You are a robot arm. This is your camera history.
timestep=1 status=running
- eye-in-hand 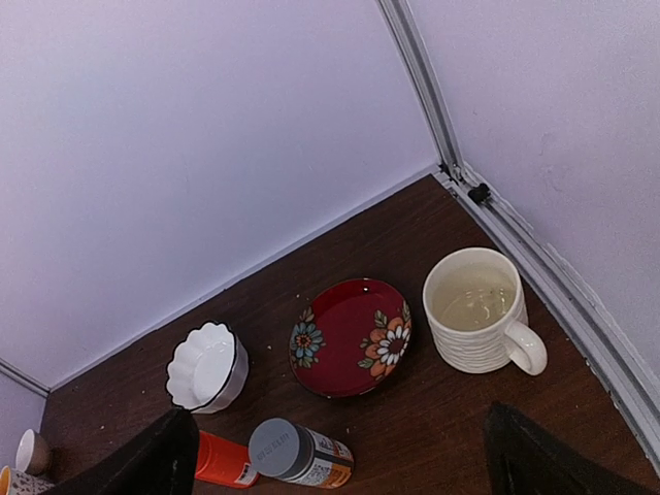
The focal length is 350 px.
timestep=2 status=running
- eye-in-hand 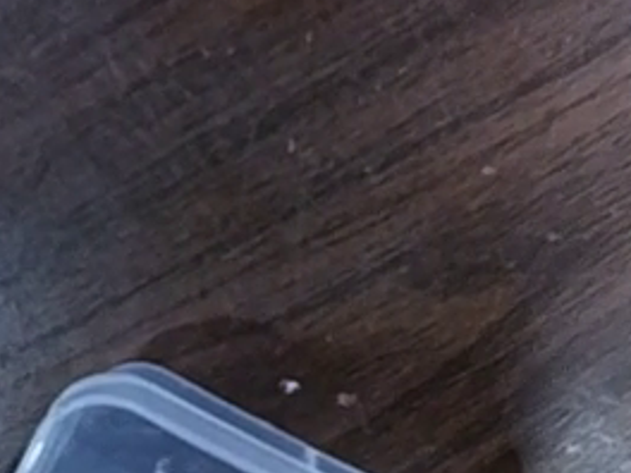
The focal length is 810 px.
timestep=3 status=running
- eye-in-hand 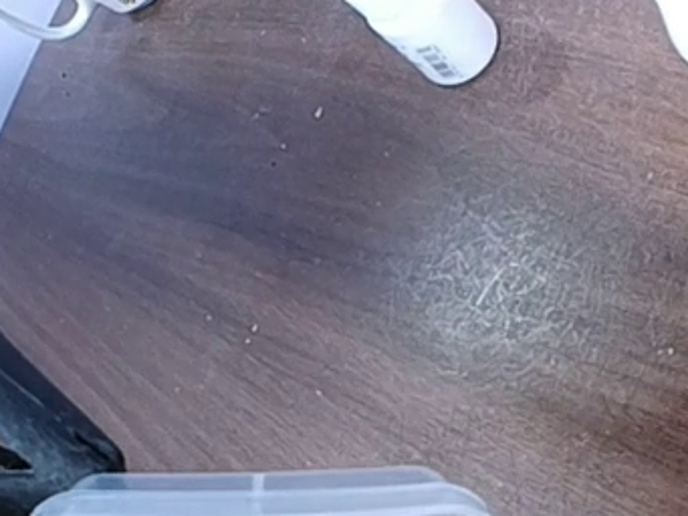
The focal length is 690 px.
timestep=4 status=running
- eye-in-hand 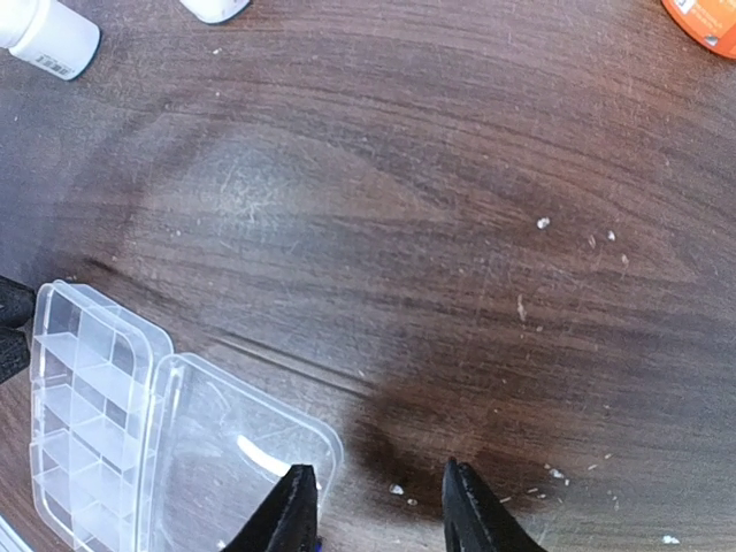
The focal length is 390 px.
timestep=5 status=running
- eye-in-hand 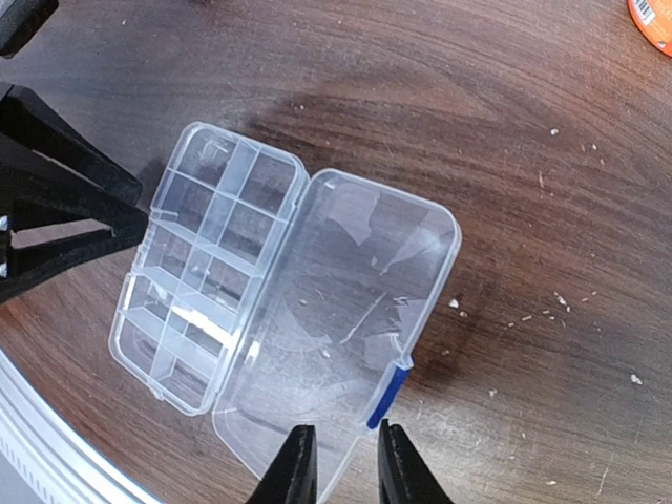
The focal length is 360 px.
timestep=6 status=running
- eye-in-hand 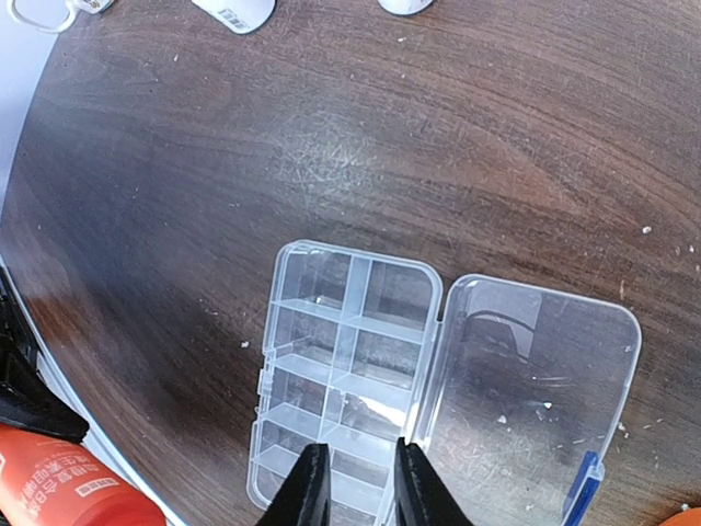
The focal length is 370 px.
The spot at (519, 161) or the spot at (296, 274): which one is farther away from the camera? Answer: The spot at (296, 274) is more distant.
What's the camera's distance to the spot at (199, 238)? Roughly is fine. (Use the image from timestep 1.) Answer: Approximately 555 mm.
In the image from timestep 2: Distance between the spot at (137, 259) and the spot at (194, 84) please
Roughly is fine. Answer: About 25 mm, straight-line.
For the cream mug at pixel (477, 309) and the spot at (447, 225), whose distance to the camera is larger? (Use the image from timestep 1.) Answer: That would be the spot at (447, 225).
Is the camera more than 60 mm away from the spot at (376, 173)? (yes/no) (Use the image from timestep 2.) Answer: Yes
